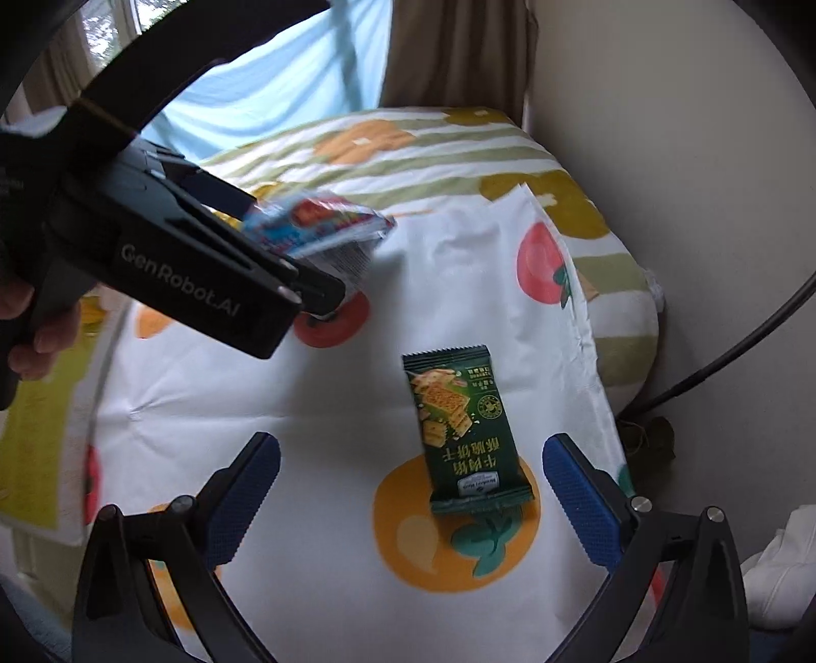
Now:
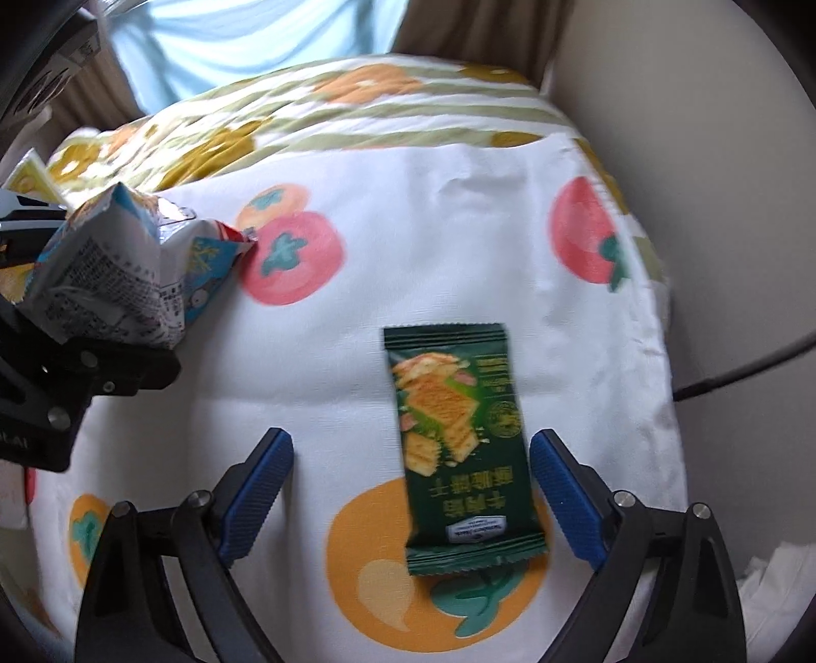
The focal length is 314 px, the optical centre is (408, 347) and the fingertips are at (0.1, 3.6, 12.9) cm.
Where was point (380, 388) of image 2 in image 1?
[403, 394]
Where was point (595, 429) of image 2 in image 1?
[556, 404]
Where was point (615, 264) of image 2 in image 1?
[564, 287]
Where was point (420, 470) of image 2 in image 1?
[434, 444]
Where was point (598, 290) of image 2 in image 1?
[553, 309]
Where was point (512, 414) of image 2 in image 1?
[494, 403]
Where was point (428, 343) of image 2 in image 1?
[433, 363]
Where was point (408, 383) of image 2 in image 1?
[422, 389]
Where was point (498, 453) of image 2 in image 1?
[487, 429]
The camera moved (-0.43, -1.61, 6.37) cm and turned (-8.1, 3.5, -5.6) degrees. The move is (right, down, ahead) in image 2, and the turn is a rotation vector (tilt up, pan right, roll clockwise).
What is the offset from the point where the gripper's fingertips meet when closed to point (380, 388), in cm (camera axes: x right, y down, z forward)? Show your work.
Same point in image 1: (403, 394)
Lens distortion: small
Without the rotation = (403, 394) rotated by (8.1, -3.5, 5.6) degrees = (382, 348)
Parallax in y = 348 − 388 = -40 px
Pixels from centre = 348 − 347 = 1 px
Depth = (focal length × move down − pixels from centre × move ahead) ÷ parallax = (314 × (-1.61) − 1 × 6.37) ÷ (-40) = (-505.54 − 6.37) ÷ (-40) = -511.91 ÷ (-40) = 12.8 cm
Right of the camera = (x − centre x) × depth ÷ focal length = (380 − 408) × 12.8 ÷ 314 = -1.1 cm
Down from the camera = (y − centre y) × depth ÷ focal length = (388 − 347) × 12.8 ÷ 314 = 1.7 cm
From the fingertips = (right, down, depth) − fingertips = (-1.1, 1.7, 12.8) − (0.1, 3.6, 12.9) = (-1.2, -1.9, -0.1) cm
Between the fingers? no
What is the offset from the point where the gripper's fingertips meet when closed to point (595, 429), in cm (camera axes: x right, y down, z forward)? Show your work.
Same point in image 1: (556, 404)
Lens distortion: too large to triangulate
Depth ≈ 11.6 cm
Right of the camera ≈ 8.2 cm
Down from the camera ≈ 3.6 cm
From the fingertips = (right, down, depth) − fingertips = (8.2, 3.6, 11.6) − (0.1, 3.6, 12.9) = (8.1, 0.0, -1.3) cm
Between the fingers? no
